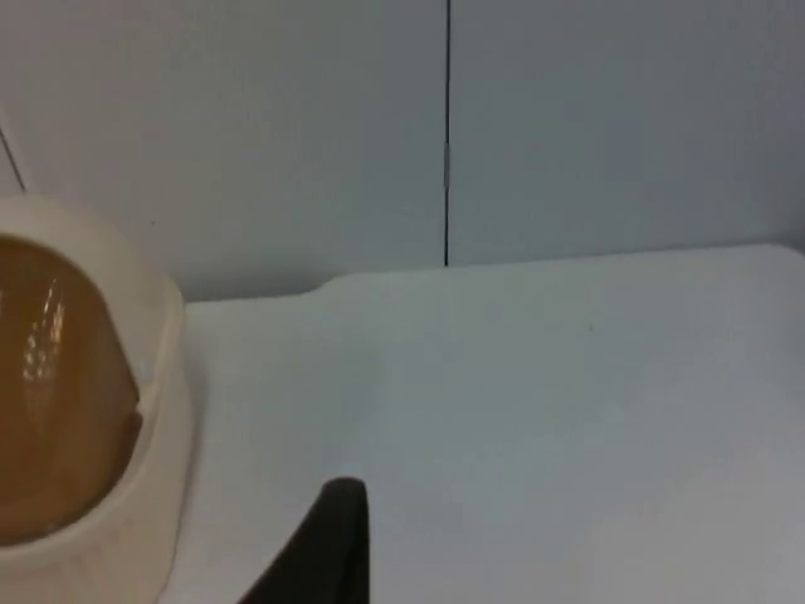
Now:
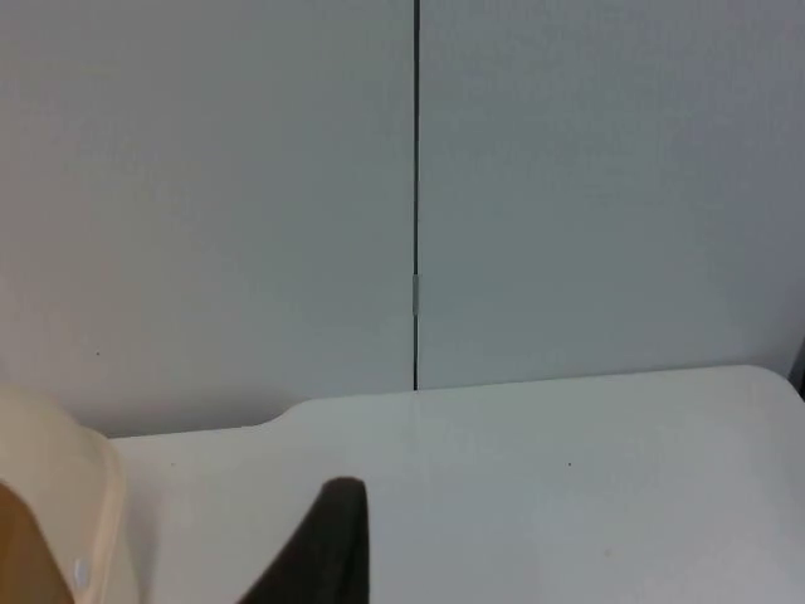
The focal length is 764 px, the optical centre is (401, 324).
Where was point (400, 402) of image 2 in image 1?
[431, 276]
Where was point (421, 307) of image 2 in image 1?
[452, 179]
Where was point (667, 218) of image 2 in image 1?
[690, 84]
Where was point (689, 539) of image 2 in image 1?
[703, 387]
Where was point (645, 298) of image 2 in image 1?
[669, 171]
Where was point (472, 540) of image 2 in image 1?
[497, 388]
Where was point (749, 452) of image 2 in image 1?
[766, 317]
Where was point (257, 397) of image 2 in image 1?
[298, 271]
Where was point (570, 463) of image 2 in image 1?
[592, 327]
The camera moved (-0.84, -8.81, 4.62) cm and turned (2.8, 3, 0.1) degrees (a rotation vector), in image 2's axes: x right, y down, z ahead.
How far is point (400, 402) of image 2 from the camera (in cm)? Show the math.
In image 1: (431, 276)
Lens distortion: small
With the camera's turn undone = (431, 276) rotated by (-2.8, -3, -0.1) degrees = (391, 313)
Shift in y = 313 - 402 = -89 px
Pixels from centre = 313 - 324 = -11 px
Depth = (focal length * move down - pixels from centre * move ahead) / shift = (764 * (-8.81) - (-11) * 4.62) / (-89) = (-6730.84 - (-50.82)) / (-89) = -6680.02 / (-89) = 75.1 cm
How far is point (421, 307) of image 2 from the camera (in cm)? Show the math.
In image 1: (452, 179)
Lens distortion: small
With the camera's turn undone = (452, 179) rotated by (-2.8, -3, -0.1) degrees = (411, 218)
Shift in y = 218 - 307 = -89 px
Pixels from centre = 218 - 324 = -106 px
Depth = (focal length * move down - pixels from centre * move ahead) / shift = (764 * (-8.81) - (-106) * 4.62) / (-89) = (-6730.84 - (-489.72)) / (-89) = -6241.12 / (-89) = 70.1 cm
